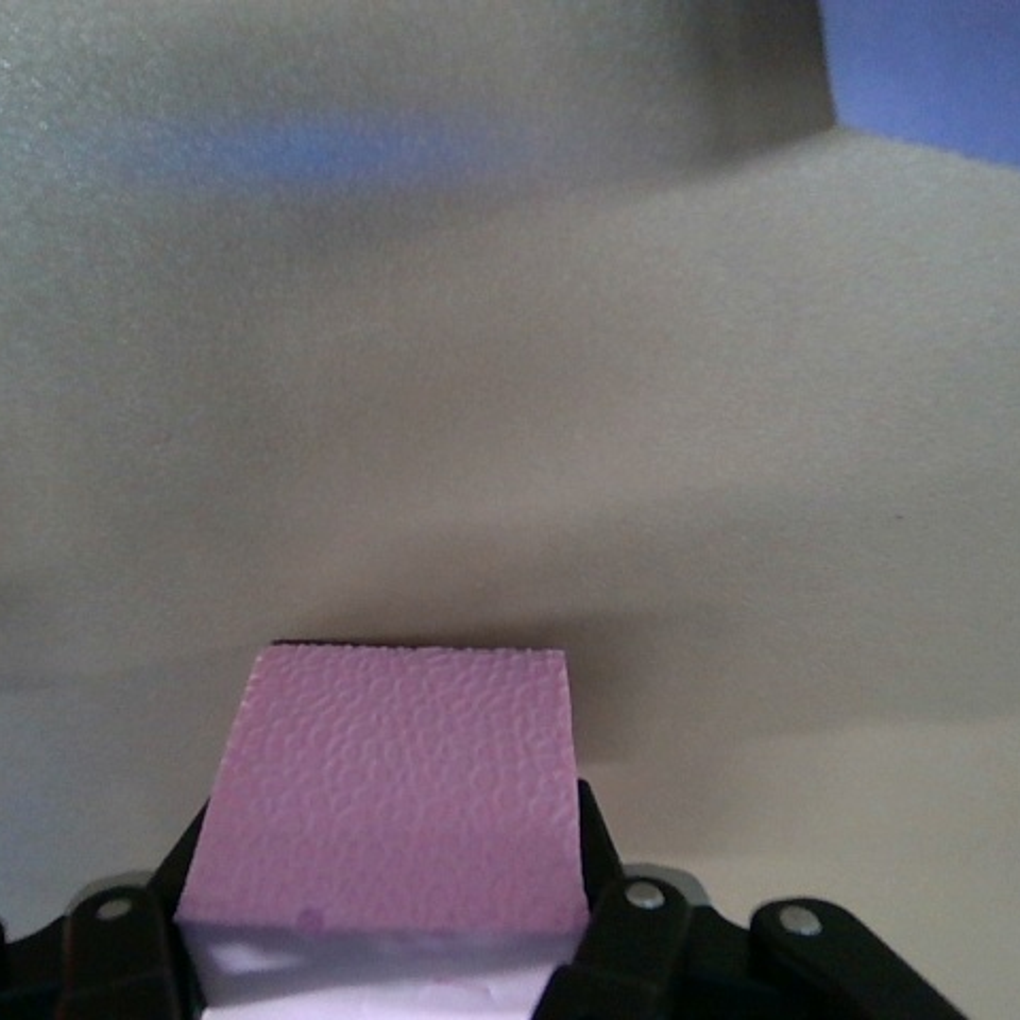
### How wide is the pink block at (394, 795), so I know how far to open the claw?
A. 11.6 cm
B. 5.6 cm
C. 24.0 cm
B. 5.6 cm

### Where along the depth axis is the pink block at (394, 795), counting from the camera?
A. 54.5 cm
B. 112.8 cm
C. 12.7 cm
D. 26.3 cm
C. 12.7 cm

